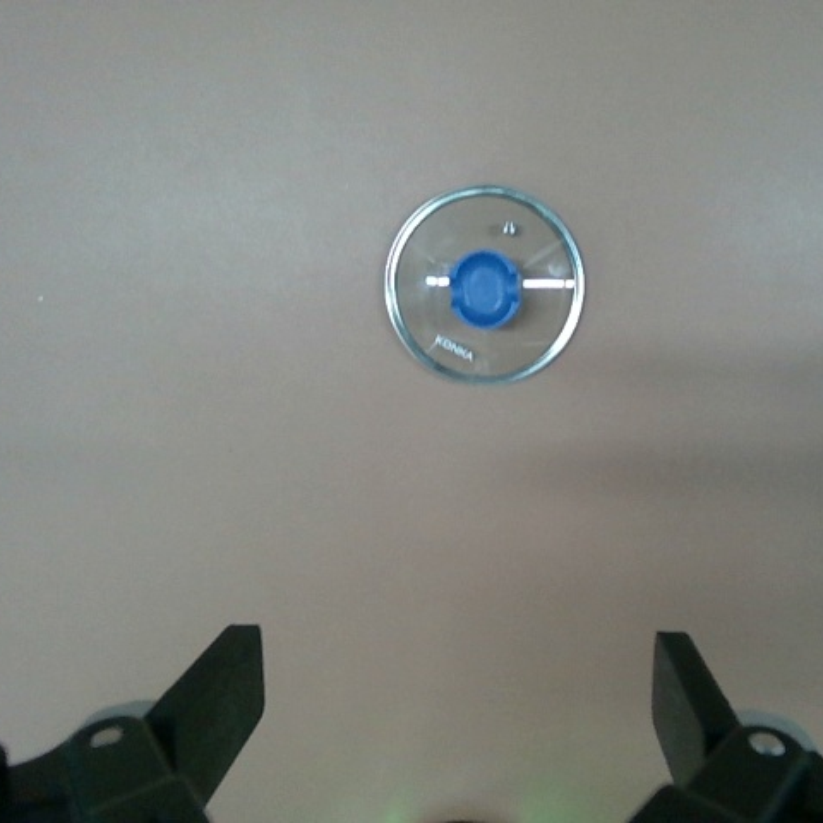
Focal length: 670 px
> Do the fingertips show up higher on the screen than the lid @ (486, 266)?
no
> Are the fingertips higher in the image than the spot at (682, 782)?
yes
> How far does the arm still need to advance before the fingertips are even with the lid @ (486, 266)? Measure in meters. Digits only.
0.382
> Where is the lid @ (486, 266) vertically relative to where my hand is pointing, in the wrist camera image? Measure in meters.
up 0.151
